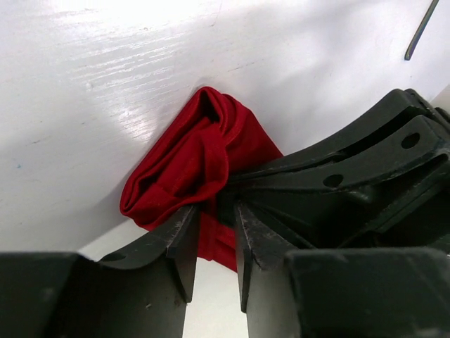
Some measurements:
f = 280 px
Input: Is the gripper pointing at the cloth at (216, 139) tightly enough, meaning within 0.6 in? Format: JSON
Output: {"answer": false}
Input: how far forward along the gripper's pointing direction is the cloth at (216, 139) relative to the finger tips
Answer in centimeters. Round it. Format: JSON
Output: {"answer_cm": 2}
